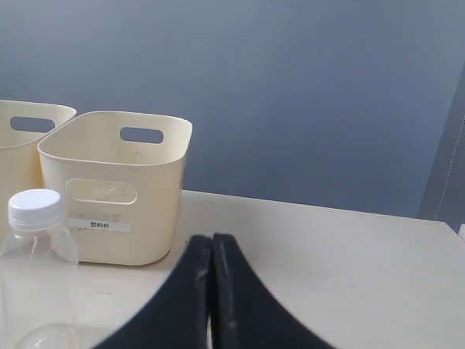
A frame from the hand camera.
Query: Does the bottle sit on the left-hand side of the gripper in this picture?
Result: yes
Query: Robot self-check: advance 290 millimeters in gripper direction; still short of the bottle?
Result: no
